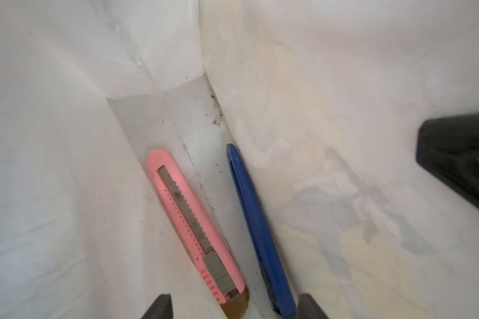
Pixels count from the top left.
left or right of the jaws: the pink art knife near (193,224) Left
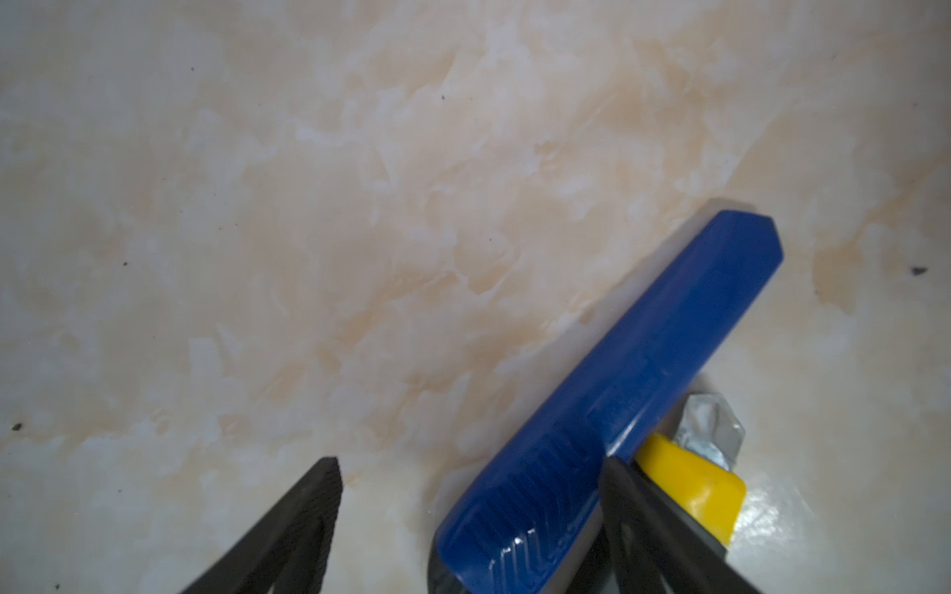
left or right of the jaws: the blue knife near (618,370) Right
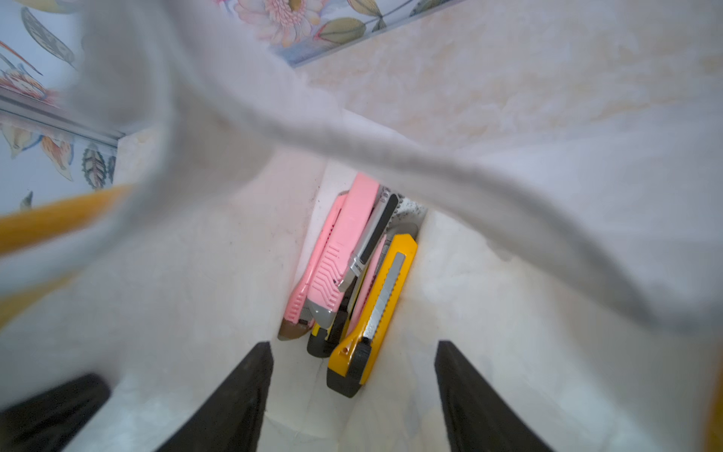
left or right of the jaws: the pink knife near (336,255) Left
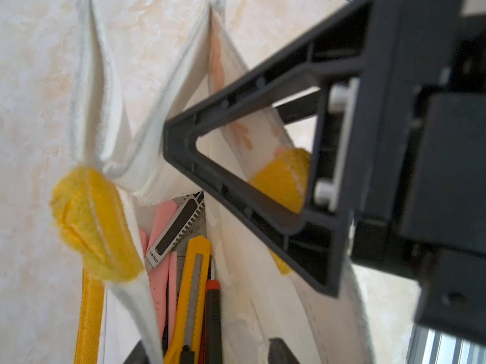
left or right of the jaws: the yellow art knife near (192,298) Left
